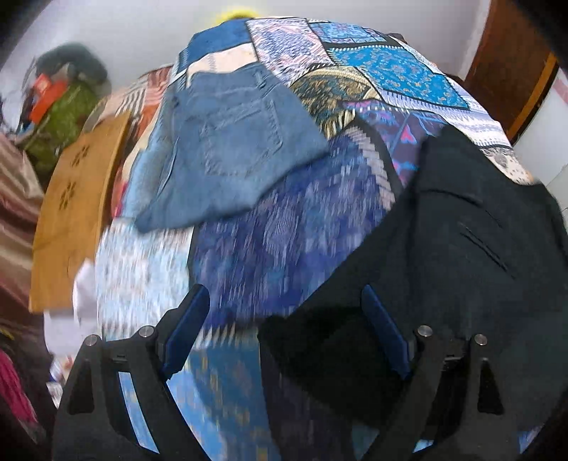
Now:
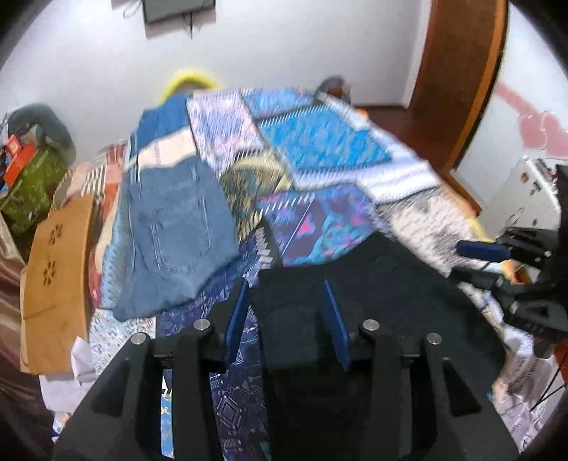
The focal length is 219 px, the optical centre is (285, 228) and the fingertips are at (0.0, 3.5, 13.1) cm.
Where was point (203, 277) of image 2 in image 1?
[273, 176]
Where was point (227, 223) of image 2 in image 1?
[305, 121]
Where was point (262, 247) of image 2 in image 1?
[365, 141]
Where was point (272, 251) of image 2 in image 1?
[377, 147]
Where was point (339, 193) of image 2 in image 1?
[431, 119]
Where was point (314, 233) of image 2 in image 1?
[416, 145]
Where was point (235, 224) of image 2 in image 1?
[316, 123]
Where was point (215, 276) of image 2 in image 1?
[293, 173]
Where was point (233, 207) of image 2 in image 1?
[311, 108]
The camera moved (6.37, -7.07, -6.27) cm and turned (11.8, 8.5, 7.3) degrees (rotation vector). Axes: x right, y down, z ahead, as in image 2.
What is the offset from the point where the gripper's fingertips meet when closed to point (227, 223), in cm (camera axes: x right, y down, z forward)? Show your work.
Same point in image 1: (305, 121)
Lens distortion: too large to triangulate
Depth ~ 33.0 cm
Right of the camera ~ -9.0 cm
Down from the camera ~ -0.8 cm
Offset = (right, down, depth) - fingertips = (-9.0, -0.8, 33.0) - (0.0, 3.5, 13.1) = (-9.0, -4.3, 19.9) cm
Between the fingers? no
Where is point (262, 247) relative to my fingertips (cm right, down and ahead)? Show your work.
Same point in image 1: (365, 141)
Lens distortion: too large to triangulate
Depth ~ 26.6 cm
Right of the camera = (x - centre x) * depth / focal length = (262 - 285) * 26.6 / 219 = -2.8 cm
Down from the camera = (y - centre y) * depth / focal length = (247 - 228) * 26.6 / 219 = 2.3 cm
Offset = (right, down, depth) - fingertips = (-2.8, 2.3, 26.6) - (0.0, 3.5, 13.1) = (-2.8, -1.2, 13.5) cm
Between the fingers? no
